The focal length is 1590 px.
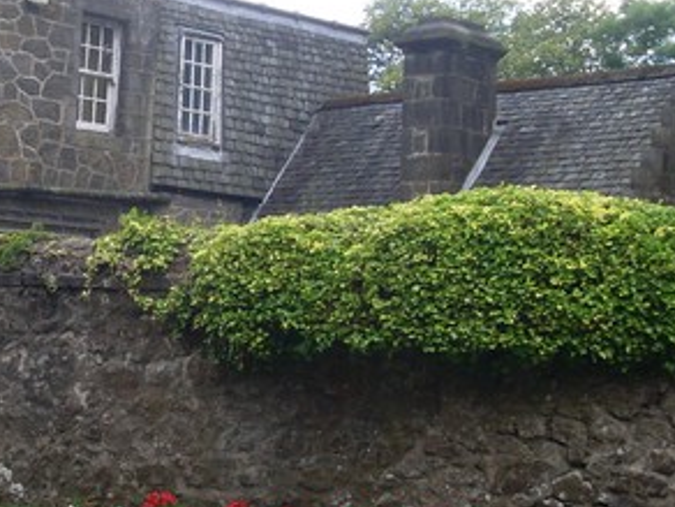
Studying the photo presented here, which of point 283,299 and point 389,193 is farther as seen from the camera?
point 389,193

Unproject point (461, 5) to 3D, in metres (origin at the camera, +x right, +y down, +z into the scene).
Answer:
(3.98, -8.01, 51.99)

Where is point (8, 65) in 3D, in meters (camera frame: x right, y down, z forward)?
(-4.60, -2.62, 21.90)

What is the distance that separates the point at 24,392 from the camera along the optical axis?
527 inches

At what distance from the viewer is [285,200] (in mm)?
24291

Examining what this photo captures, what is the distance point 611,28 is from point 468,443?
35544 millimetres

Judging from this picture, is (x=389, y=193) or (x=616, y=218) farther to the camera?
(x=389, y=193)

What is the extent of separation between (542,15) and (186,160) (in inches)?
1016

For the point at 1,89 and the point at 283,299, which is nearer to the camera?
the point at 283,299

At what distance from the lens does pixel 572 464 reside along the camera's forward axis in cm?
1114

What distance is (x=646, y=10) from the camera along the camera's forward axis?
44721mm

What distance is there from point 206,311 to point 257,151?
1316 cm

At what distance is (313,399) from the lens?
11893 mm

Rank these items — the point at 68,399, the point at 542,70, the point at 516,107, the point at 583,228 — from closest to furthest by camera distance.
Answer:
the point at 583,228 < the point at 68,399 < the point at 516,107 < the point at 542,70

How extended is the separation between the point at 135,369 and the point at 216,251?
136 cm

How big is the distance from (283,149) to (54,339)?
12.4 metres

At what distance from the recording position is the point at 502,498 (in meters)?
11.2

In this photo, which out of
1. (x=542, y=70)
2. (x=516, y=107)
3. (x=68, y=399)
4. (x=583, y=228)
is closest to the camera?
(x=583, y=228)

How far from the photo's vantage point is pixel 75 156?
22.7 m

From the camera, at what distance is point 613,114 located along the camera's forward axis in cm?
2043

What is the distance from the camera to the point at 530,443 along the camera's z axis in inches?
442

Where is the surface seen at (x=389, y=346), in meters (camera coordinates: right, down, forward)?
(0.36, 0.64, 11.18)

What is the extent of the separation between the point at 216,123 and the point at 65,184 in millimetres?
3174
